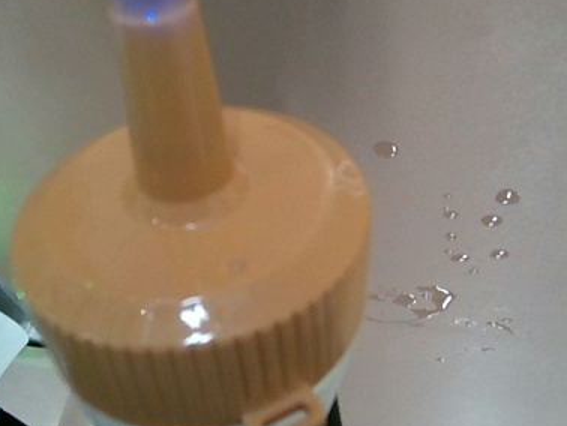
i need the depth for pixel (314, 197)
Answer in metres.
0.081 m
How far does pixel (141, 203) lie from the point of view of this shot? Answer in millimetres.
80 mm
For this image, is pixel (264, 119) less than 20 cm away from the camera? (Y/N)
Y
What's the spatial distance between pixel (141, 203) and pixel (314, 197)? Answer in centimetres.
2.4 cm
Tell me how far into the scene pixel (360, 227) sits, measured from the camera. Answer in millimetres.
80 mm
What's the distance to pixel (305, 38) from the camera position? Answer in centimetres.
26.3 cm
